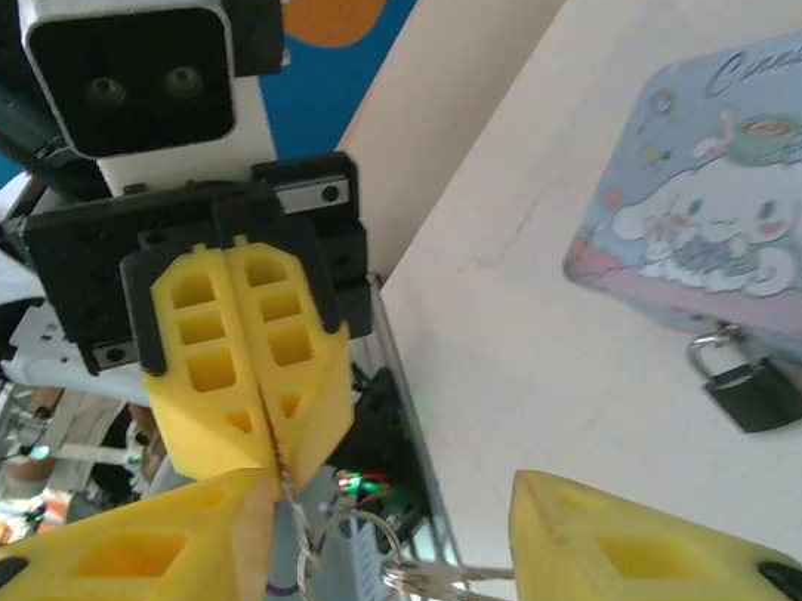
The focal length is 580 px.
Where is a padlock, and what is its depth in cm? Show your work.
Location: (756, 393)
Endpoints: (720, 408), (768, 360)
Size in the image = sqrt((768 - 720)^2 + (408 - 360)^2) = 68 px
Real size: about 3.0 cm
Distance from the camera = focal length * real size / size in the image = 580 * 3.0 / 68 = 25.6 cm
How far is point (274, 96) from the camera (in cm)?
69.4
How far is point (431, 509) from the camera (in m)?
0.471
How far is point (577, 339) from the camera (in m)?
0.399
